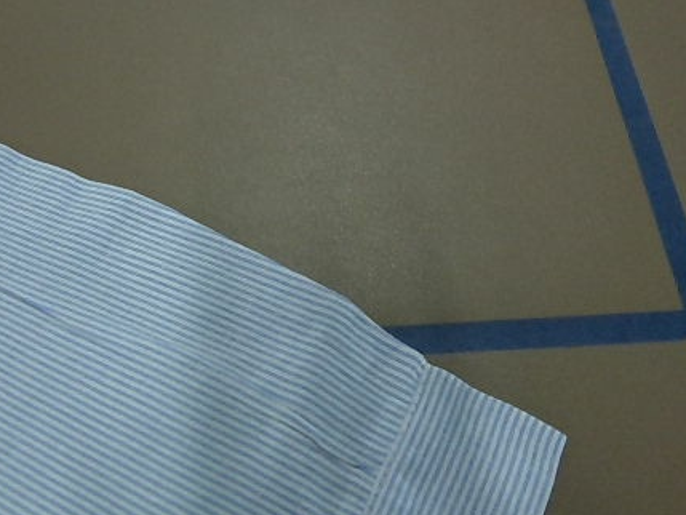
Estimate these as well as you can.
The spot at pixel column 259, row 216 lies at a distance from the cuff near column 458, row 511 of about 11 centimeters.
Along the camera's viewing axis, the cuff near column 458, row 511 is 21 centimeters out.
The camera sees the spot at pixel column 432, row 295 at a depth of 24 centimeters.
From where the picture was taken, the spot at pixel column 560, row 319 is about 24 centimeters away.
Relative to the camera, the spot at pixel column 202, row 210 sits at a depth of 26 centimeters.
